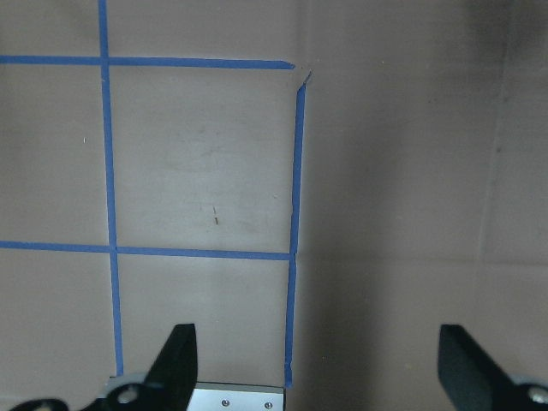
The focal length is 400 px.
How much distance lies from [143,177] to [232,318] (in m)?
0.22

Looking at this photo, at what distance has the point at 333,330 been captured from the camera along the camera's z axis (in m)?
0.53

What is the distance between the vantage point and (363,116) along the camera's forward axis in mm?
485

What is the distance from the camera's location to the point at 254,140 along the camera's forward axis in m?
0.49

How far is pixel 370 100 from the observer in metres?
0.48

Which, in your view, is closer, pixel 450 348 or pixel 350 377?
pixel 450 348

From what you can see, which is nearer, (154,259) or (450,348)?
(450,348)

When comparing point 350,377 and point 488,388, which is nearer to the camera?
point 488,388

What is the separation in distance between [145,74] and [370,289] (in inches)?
15.57

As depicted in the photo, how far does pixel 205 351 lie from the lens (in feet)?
1.78

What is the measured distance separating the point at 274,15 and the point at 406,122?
20.3 centimetres

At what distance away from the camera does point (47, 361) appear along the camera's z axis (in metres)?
0.55

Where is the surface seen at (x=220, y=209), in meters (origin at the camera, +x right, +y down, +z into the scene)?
(-0.074, 0.006, 0.510)

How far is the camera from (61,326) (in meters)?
0.54

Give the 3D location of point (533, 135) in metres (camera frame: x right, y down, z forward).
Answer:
(0.313, -0.085, 0.484)

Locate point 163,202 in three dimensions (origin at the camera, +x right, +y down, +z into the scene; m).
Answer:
(-0.148, -0.003, 0.511)

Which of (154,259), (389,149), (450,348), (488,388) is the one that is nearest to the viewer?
(488,388)

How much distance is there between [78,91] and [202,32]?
0.17 meters

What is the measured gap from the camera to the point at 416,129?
1.595 feet

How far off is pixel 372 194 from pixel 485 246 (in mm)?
162

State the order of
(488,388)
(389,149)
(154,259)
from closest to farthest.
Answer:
(488,388) → (389,149) → (154,259)

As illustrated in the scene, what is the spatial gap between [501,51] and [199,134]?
1.231 ft

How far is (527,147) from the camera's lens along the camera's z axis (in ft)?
1.59
